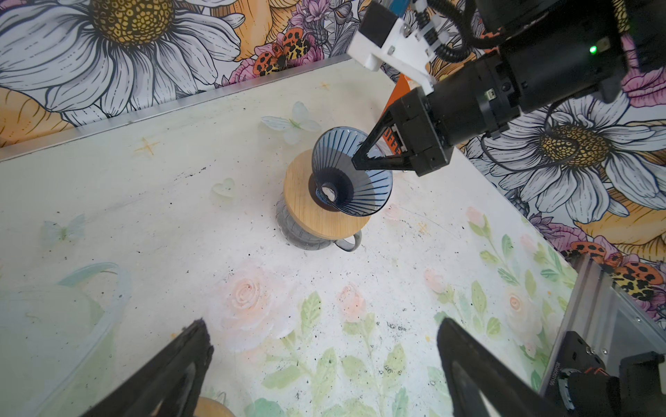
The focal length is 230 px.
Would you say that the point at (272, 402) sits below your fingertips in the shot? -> yes
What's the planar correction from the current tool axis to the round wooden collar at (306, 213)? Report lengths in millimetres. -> 18 millimetres to the left / 47 millimetres down
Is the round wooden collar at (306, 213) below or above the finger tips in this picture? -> above
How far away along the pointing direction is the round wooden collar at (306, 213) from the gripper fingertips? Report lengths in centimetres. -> approximately 17.7 centimetres
